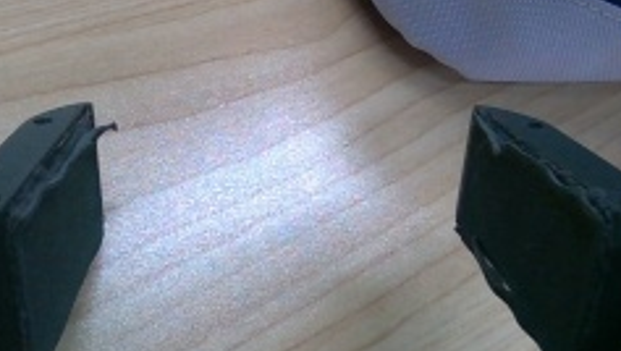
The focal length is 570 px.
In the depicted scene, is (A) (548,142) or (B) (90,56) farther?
(B) (90,56)

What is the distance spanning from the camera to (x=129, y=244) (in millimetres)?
105

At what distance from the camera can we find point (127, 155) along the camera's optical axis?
0.112 m

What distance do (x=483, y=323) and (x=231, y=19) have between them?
8.8 cm

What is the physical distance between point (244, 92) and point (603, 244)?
3.14 inches

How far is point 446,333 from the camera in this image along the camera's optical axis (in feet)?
0.391

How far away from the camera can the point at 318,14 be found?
146 mm

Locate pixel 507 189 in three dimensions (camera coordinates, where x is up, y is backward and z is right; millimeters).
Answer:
(-2, -89, 29)

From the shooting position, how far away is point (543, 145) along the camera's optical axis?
0.086 metres

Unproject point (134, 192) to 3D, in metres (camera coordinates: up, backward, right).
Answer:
(-0.003, -0.109, -0.035)

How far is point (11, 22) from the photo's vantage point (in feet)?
0.381

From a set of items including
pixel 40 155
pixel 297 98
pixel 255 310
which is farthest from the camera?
pixel 297 98

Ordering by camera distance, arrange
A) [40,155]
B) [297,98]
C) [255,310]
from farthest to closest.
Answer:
1. [297,98]
2. [255,310]
3. [40,155]

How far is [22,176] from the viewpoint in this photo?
0.068 m

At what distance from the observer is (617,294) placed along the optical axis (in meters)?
0.074

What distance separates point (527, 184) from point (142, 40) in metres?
0.086

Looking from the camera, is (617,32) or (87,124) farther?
(617,32)

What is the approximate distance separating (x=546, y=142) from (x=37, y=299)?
73 millimetres

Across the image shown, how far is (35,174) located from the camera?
7.0 centimetres

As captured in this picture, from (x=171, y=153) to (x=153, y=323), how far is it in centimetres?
3.5

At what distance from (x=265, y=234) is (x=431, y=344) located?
0.128ft

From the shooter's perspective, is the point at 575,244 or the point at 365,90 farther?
the point at 365,90

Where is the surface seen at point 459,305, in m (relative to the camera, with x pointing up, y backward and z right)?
(-0.027, -0.123, 0.030)
